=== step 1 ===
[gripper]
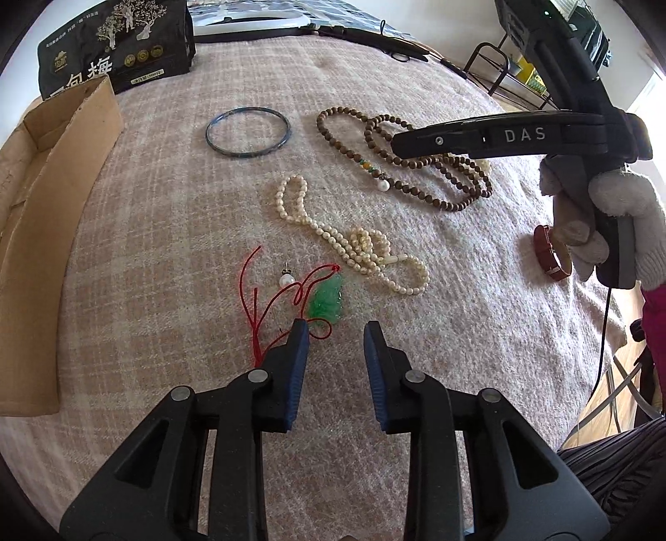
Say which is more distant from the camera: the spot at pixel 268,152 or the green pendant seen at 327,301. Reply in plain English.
The spot at pixel 268,152 is further.

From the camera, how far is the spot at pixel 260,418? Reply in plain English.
The camera is 0.061 m from the spot at pixel 260,418.

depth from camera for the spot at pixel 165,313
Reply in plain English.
It's roughly 0.114 m from the lens.

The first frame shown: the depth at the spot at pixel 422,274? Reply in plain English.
Somewhere near 0.157 m.

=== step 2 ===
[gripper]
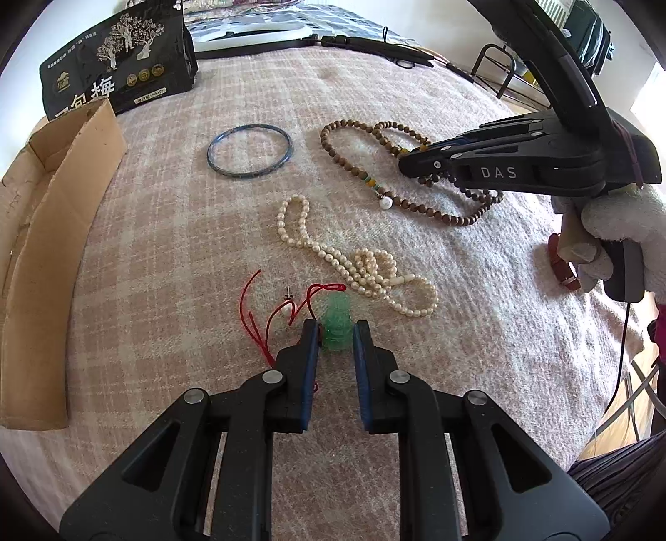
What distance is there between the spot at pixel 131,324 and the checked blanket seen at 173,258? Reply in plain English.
About 0.049 m apart.

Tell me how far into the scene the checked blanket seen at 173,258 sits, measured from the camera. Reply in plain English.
Close to 0.134 m.

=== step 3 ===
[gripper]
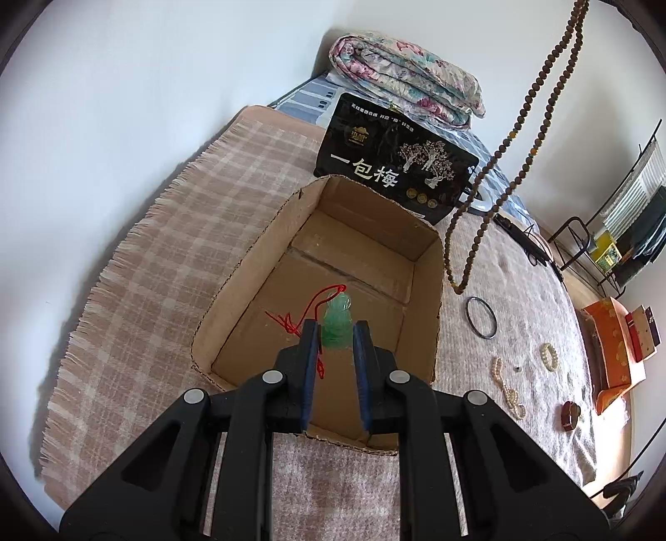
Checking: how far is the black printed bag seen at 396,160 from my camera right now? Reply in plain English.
Depth: 0.360 m.

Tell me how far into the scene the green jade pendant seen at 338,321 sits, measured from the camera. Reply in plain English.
I'd estimate 0.121 m.

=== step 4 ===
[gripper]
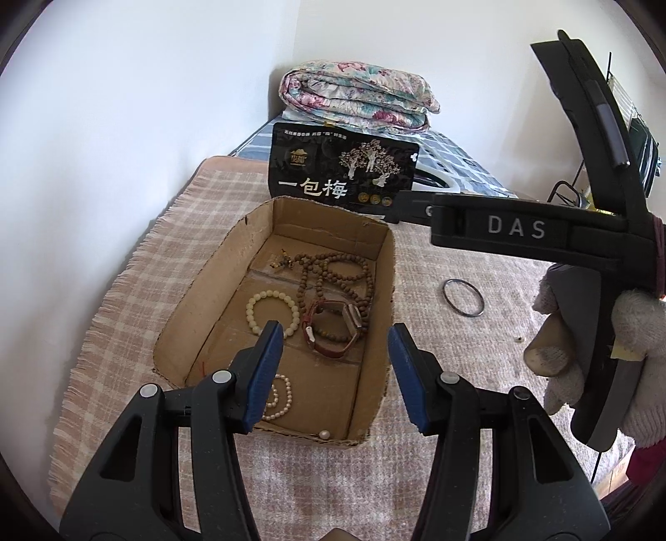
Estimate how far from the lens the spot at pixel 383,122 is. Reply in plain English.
The camera is 1.048 m from the spot at pixel 383,122.

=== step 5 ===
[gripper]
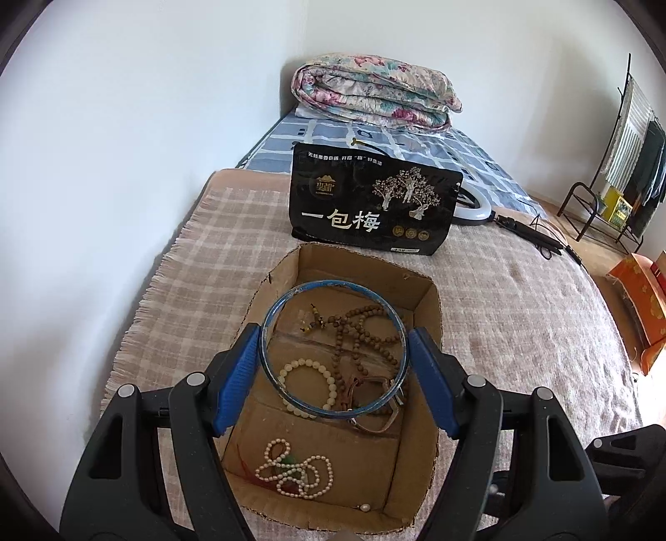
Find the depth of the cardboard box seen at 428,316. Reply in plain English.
I'd estimate 0.259 m.

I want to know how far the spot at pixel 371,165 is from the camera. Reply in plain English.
It's roughly 0.314 m from the lens.

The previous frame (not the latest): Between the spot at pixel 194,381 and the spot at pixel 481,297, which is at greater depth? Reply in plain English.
Looks like the spot at pixel 481,297.

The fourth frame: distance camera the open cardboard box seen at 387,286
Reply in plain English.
Close to 0.255 m.

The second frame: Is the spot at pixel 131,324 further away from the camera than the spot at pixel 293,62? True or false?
False.

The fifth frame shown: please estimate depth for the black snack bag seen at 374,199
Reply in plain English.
About 0.344 m from the camera.

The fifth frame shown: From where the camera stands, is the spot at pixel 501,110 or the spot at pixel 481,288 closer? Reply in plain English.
It's the spot at pixel 481,288.

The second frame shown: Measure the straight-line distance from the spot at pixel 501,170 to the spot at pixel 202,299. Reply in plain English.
~0.163 m

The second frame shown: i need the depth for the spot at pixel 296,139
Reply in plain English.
It's about 0.193 m away.

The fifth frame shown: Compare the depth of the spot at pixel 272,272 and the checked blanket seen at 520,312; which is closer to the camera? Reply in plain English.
Pretty sure it's the spot at pixel 272,272.

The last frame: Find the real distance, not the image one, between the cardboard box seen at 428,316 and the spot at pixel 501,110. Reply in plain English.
Just about 1.750 m.

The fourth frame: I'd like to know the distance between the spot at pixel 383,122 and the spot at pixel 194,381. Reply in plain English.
About 1.199 m.

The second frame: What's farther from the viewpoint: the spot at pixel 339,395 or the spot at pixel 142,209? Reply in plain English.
The spot at pixel 142,209 sits farther back.

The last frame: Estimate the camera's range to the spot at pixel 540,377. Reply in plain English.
Roughly 0.245 m.

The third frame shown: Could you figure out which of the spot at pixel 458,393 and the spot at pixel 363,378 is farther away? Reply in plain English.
The more distant is the spot at pixel 458,393.

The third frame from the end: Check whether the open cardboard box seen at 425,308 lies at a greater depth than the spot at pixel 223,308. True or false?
True.

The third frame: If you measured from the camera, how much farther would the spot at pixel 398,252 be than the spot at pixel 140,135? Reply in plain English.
It's 0.135 m deeper.

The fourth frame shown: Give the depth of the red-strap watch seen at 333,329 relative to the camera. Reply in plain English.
Maybe 0.260 m.

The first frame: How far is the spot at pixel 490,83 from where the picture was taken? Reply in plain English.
It's about 1.442 m away.

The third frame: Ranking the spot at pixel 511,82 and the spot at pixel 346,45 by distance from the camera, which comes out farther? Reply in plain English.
It's the spot at pixel 511,82.

